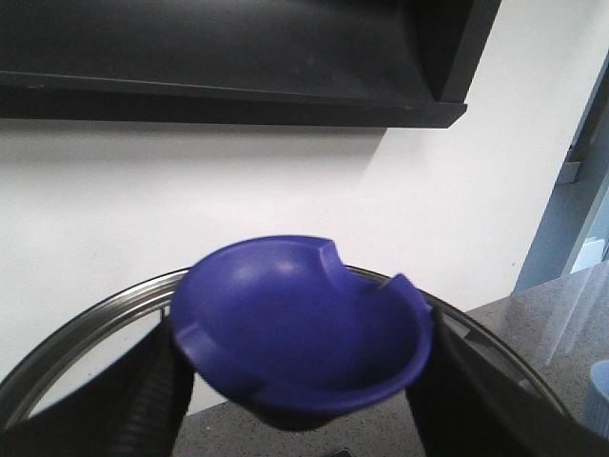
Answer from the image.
depth at pixel (337, 288) - 12.9 cm
depth separation pixel (93, 399) to pixel (334, 316) - 4.7 cm
pixel (505, 101) range from camera - 54.8 cm
range to pixel (520, 389) - 8.2 cm
pixel (485, 223) depth from viewpoint - 64.1 cm
depth of pixel (11, 188) - 28.2 cm
pixel (334, 316) / pixel (505, 101) distance - 50.4 cm
pixel (520, 389) ↔ pixel (93, 399) distance - 7.2 cm
